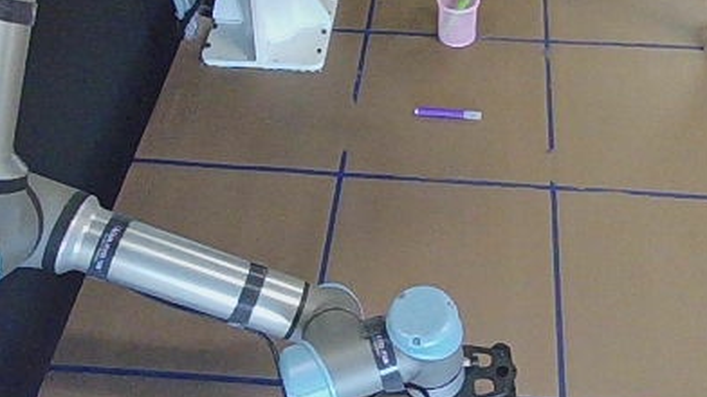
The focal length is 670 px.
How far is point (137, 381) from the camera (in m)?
1.029
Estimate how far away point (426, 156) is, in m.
1.276
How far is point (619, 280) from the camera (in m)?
1.128
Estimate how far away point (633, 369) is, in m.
1.038
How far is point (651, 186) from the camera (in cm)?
123.8
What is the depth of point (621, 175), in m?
1.255
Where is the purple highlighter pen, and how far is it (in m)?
(466, 114), 1.336 m
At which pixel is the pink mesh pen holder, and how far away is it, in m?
(459, 29), 1.439 m
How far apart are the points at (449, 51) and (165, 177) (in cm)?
64.1
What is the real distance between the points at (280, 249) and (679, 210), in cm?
71.8
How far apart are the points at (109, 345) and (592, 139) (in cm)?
93.1
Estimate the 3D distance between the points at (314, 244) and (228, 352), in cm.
23.1
